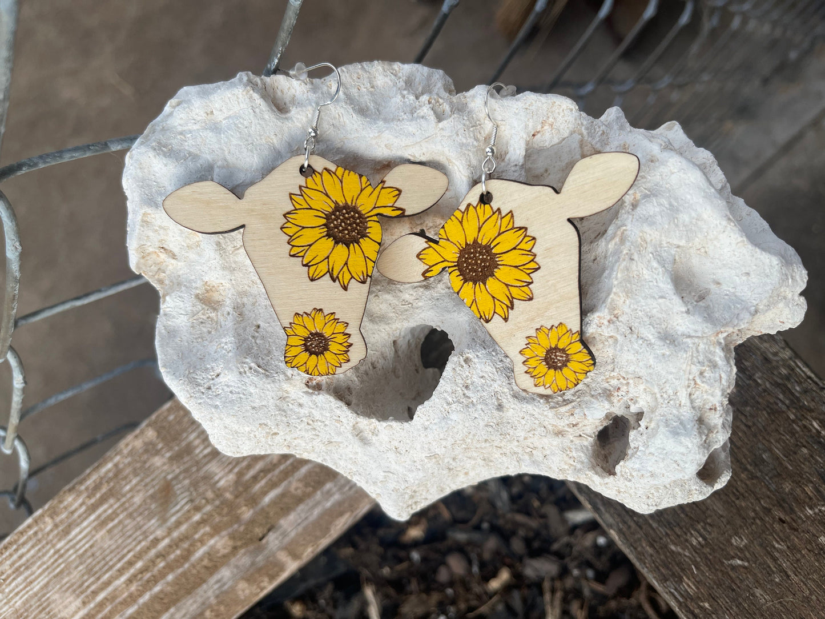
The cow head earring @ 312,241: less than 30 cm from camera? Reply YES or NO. YES
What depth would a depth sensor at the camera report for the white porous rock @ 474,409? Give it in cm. 18.1 cm
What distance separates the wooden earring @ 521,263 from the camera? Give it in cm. 17.0 cm
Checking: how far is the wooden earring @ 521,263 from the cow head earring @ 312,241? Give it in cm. 4.8 cm
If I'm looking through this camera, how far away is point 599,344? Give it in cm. 17.2 cm
